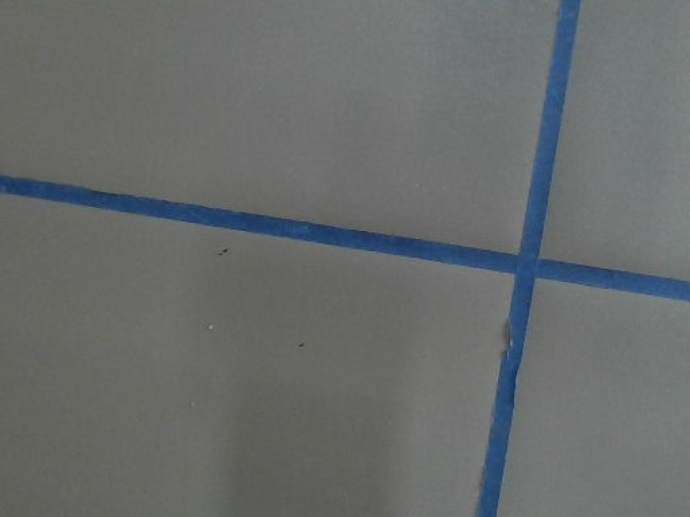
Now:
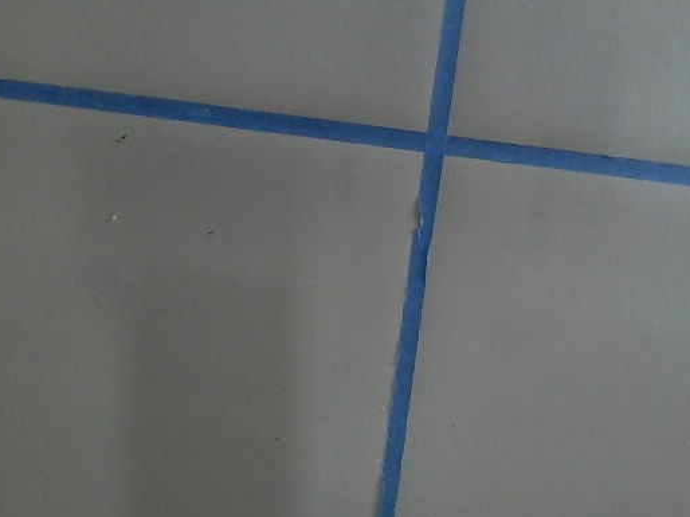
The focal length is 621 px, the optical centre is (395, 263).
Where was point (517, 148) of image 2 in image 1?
[610, 273]
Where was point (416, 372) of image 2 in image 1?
[501, 498]
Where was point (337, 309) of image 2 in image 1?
[422, 428]
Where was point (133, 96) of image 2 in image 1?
[237, 212]
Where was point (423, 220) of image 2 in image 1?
[513, 342]
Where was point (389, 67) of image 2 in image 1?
[483, 191]
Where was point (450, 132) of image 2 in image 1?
[542, 255]
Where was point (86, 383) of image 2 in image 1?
[172, 488]
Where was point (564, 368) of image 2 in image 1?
[658, 503]
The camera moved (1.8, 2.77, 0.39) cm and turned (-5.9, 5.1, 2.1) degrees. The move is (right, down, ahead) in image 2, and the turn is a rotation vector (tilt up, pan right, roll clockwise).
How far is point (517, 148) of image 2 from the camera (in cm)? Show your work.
In image 1: (610, 273)
Lens distortion: small
With the camera's turn undone = (610, 273) rotated by (5.9, -5.1, -2.1) degrees = (550, 203)
Shift in y = 203 − 148 = 55 px
Pixels from centre = 203 − 263 = -60 px
Depth = (focal length × move down − pixels from centre × move ahead) ÷ shift = (621 × 2.77 − (-60) × 0.39) ÷ 55 = (1720.17 − (-23.4)) ÷ 55 = 1743.57 ÷ 55 = 31.7 cm
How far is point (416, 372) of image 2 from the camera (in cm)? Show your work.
In image 1: (501, 498)
Lens distortion: small
With the camera's turn undone = (501, 498) rotated by (5.9, -5.1, -2.1) degrees = (449, 422)
Shift in y = 422 − 372 = 50 px
Pixels from centre = 422 − 263 = 159 px
Depth = (focal length × move down − pixels from centre × move ahead) ÷ shift = (621 × 2.77 − 159 × 0.39) ÷ 50 = (1720.17 − 62.01) ÷ 50 = 1658.16 ÷ 50 = 33.2 cm
